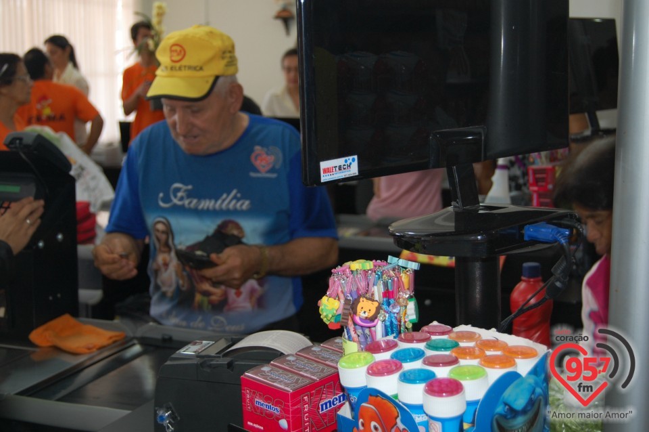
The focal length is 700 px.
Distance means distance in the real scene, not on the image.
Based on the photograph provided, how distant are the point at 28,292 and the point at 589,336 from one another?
1.34 m

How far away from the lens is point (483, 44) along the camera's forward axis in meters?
1.03

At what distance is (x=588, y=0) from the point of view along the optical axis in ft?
15.5

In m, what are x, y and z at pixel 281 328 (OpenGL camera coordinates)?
(-0.13, -0.33, -2.07)

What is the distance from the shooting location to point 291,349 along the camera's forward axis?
114 centimetres

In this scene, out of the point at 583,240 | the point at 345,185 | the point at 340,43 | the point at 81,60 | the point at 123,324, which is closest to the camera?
the point at 340,43

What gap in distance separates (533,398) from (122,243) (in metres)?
1.61

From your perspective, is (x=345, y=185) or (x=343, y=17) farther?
(x=345, y=185)

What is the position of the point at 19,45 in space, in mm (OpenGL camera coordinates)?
(-2960, 1659, -6809)

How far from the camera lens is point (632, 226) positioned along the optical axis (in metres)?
0.79

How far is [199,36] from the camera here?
207 cm

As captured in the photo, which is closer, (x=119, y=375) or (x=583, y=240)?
(x=119, y=375)

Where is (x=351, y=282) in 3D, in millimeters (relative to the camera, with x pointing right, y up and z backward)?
(37, -89, -941)

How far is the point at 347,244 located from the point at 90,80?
18.4 ft

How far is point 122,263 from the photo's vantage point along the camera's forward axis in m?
2.04

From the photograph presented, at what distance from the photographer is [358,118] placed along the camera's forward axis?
0.93 meters

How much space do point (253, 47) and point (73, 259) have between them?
554 centimetres

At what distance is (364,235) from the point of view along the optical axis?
2.97 m

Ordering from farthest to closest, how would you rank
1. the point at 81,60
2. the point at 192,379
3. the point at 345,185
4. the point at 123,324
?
the point at 81,60 > the point at 345,185 > the point at 123,324 > the point at 192,379

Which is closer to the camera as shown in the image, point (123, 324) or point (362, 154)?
point (362, 154)

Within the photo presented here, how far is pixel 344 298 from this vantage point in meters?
0.94

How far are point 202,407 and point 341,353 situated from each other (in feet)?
0.81

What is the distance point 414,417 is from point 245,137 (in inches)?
59.3
